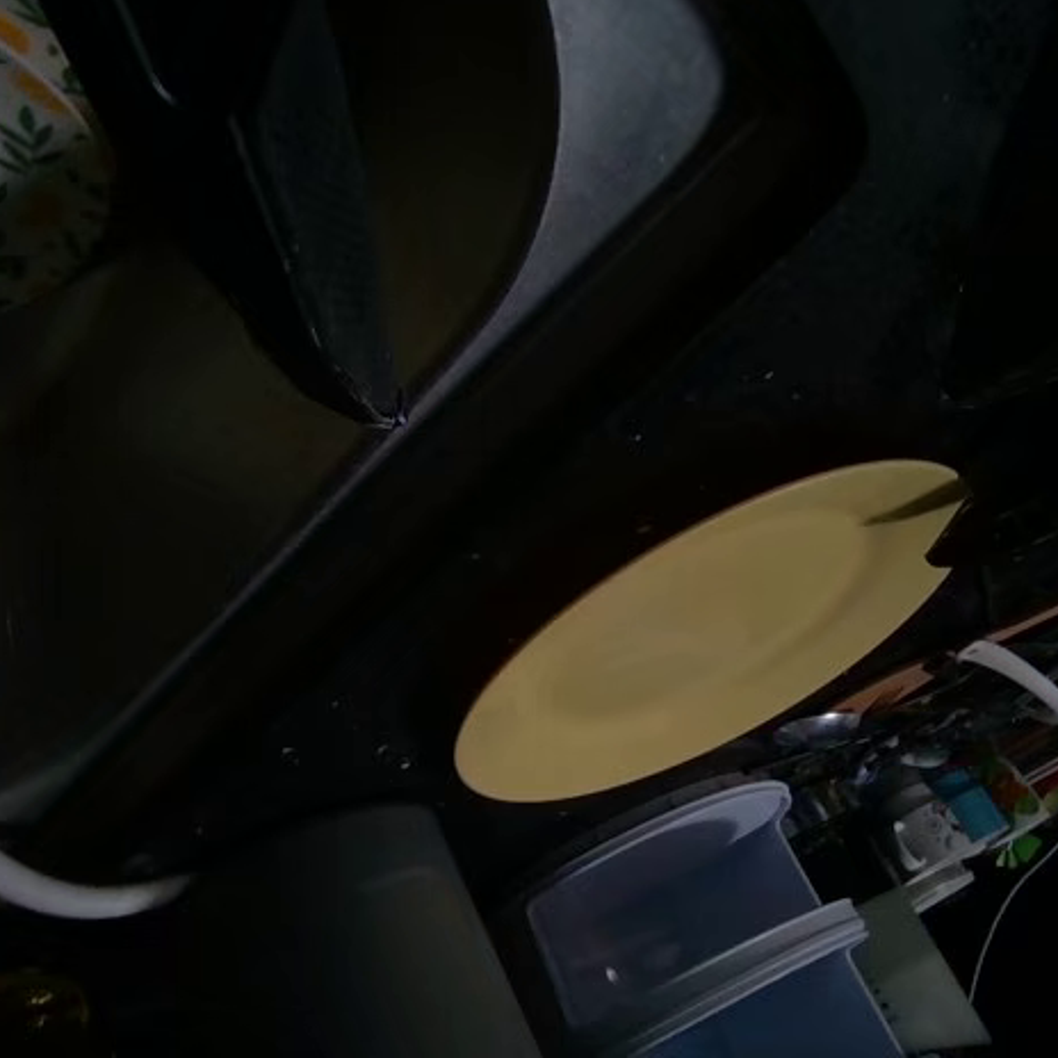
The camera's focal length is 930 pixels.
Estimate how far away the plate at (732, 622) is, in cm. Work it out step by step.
True span ≈ 16.9 cm
Endpoints: (462, 776), (941, 503)
Apparent span = sqrt((941 - 462)^2 + (776 - 503)^2) = 551 px
Depth = focal length * true span / apparent span = 930 * 16.9 / 551 = 28.5 cm
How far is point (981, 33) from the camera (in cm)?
16.3
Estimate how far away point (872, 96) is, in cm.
16.8
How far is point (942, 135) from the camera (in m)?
0.176
